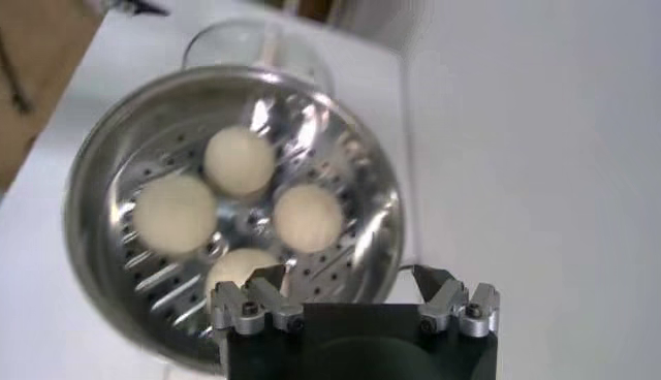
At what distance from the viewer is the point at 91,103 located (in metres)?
0.52

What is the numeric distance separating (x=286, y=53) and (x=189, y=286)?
1.750 ft

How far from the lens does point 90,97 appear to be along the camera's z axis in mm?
522

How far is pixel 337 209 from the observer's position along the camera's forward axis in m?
0.37

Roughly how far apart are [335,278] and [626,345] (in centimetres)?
26.0

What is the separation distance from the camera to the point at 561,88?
39.3 cm

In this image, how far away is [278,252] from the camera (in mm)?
366

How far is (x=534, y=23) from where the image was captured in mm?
454

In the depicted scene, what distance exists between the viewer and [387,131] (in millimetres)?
702

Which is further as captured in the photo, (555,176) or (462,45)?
(462,45)

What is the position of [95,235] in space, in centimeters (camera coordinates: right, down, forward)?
(-20.8, 3.9, 29.2)

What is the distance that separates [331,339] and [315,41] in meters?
0.72

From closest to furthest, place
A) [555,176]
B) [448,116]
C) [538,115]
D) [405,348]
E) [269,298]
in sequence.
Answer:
[405,348] < [269,298] < [555,176] < [538,115] < [448,116]

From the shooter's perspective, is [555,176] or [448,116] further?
[448,116]

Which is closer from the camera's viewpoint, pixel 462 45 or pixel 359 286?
pixel 359 286

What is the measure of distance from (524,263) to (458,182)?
0.18 m

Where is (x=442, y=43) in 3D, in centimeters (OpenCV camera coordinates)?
(21.7, -29.6, 67.6)

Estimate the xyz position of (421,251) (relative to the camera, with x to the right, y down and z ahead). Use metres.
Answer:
(0.151, 0.104, 0.585)

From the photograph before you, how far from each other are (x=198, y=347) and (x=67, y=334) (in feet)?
0.72

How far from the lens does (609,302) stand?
0.30 metres

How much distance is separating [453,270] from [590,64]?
1.002 ft

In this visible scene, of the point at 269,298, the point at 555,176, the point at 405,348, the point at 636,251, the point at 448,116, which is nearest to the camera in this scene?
the point at 405,348

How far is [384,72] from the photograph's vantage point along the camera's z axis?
0.78 metres
